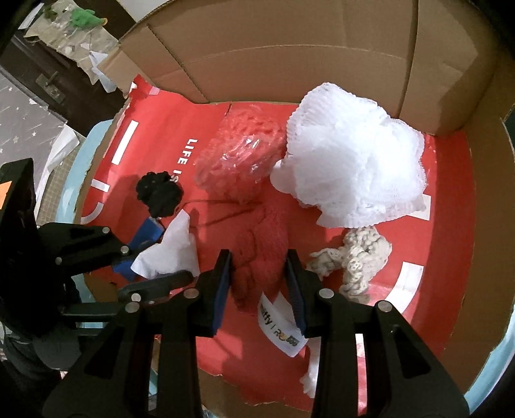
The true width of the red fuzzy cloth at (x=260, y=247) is 1.1 inches.
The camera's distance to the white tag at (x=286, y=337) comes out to 3.2 inches.
